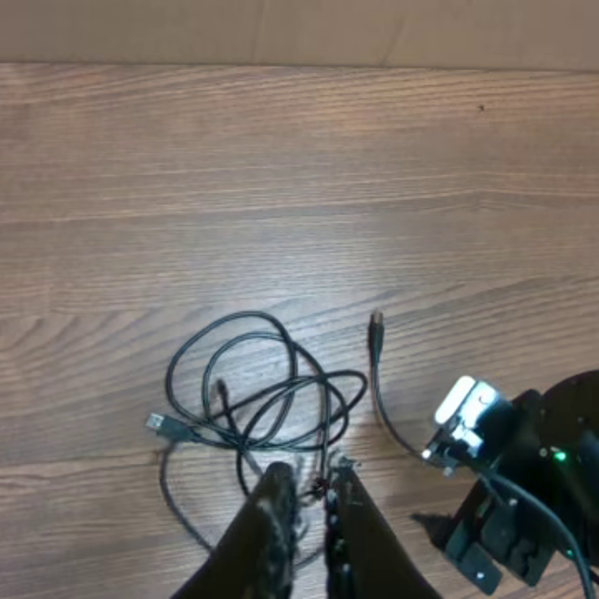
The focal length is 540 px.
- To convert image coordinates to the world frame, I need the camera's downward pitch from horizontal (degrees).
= 73
